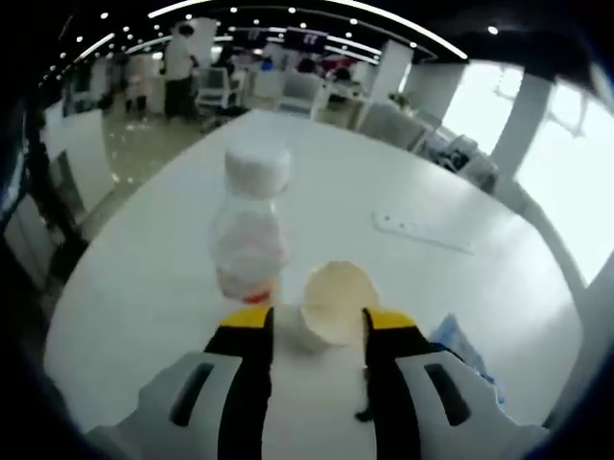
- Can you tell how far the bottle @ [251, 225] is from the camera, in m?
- I'd estimate 0.112 m.
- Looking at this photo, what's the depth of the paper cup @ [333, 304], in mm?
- 148 mm or so.
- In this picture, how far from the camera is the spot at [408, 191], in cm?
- Close to 52.2 cm.
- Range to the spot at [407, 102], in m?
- 2.677 m, roughly.
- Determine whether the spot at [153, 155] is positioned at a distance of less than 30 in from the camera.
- No.
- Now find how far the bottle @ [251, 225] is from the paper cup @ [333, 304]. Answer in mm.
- About 86 mm apart.
